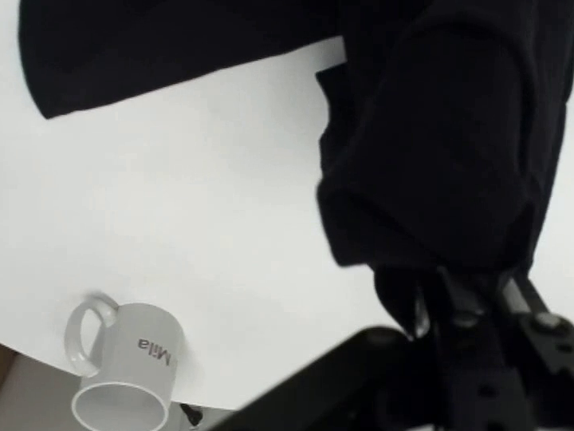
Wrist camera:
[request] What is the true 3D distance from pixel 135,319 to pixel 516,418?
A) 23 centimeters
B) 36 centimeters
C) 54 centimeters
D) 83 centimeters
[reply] C) 54 centimeters
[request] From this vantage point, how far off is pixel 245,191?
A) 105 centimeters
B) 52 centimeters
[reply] B) 52 centimeters
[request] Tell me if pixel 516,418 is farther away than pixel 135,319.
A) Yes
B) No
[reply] B) No
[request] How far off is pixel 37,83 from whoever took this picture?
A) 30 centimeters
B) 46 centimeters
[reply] B) 46 centimeters
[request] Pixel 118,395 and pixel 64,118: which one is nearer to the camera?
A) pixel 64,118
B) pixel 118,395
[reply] A) pixel 64,118
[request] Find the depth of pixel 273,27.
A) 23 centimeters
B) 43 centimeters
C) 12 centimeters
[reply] B) 43 centimeters
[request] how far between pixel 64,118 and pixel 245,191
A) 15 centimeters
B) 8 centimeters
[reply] A) 15 centimeters
